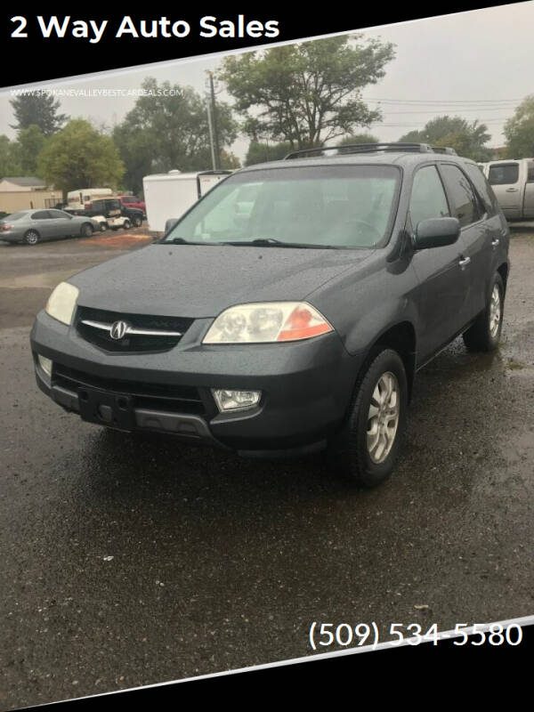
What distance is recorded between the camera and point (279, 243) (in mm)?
3682

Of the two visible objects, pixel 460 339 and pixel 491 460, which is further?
pixel 460 339

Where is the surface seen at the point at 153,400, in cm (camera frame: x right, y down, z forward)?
(-52, 20, 288)

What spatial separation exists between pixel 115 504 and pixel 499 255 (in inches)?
148

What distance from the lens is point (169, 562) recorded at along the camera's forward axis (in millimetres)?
2740

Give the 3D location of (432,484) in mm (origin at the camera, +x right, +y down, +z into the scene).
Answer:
(876, 682, 3350)

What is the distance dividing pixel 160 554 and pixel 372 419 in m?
1.23

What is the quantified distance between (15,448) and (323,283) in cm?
231

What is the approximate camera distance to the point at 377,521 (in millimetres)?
3012

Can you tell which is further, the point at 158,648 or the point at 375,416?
the point at 375,416

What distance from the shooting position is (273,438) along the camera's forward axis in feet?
9.08

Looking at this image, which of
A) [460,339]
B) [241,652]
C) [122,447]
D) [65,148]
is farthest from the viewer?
[65,148]

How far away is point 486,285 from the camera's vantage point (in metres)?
4.95

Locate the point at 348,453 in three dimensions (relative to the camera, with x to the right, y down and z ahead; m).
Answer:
(0.40, 0.47, 3.06)

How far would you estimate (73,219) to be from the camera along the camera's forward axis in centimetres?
2597

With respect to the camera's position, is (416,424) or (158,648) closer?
(158,648)

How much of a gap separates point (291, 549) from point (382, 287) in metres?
1.37

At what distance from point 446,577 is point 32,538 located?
6.15 feet

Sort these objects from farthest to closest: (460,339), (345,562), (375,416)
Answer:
1. (460,339)
2. (375,416)
3. (345,562)

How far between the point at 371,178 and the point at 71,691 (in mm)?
3125

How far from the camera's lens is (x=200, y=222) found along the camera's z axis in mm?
4281

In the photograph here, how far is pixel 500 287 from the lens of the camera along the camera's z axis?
559 cm

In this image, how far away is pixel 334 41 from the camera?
138 ft
